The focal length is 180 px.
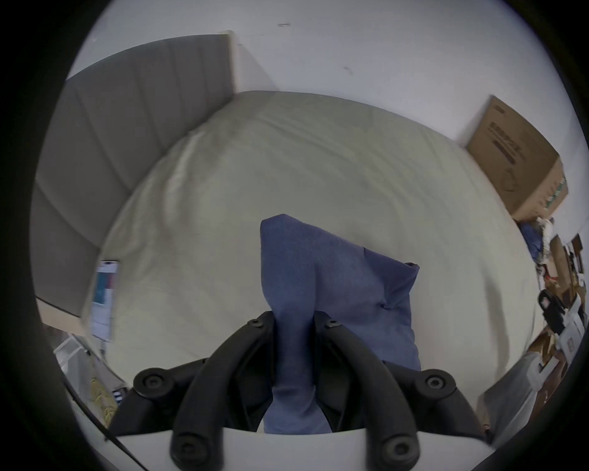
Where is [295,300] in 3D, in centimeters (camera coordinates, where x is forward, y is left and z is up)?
(10.6, -0.1, -4.1)

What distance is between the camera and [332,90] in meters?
0.71

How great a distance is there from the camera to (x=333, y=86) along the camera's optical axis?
692 mm

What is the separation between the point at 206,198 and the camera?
301mm

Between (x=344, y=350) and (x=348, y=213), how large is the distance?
0.26m

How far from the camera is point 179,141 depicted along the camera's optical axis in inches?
16.90

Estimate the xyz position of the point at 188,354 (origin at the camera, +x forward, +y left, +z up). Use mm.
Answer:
(168, 139, -155)

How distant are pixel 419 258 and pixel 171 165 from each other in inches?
23.08

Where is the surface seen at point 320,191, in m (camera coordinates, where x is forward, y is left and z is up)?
(0.324, -0.049, 0.083)

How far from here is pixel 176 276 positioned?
0.726ft

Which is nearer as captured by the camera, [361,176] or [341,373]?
[341,373]

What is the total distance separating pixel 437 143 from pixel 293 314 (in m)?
0.98

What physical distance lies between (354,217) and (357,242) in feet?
0.16

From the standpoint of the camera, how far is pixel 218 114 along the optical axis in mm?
544

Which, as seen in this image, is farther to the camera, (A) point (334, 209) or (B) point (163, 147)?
(B) point (163, 147)

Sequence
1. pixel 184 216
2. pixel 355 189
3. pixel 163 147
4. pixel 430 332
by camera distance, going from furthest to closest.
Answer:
1. pixel 163 147
2. pixel 355 189
3. pixel 184 216
4. pixel 430 332

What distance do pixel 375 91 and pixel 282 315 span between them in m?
1.09

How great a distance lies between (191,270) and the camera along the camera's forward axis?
9.01 inches

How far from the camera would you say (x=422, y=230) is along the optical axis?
0.29 meters

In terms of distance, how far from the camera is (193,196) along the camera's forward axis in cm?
30.3

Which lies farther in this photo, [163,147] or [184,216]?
[163,147]

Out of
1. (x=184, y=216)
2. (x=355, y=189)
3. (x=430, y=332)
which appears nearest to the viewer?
(x=430, y=332)

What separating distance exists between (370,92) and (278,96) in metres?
0.49
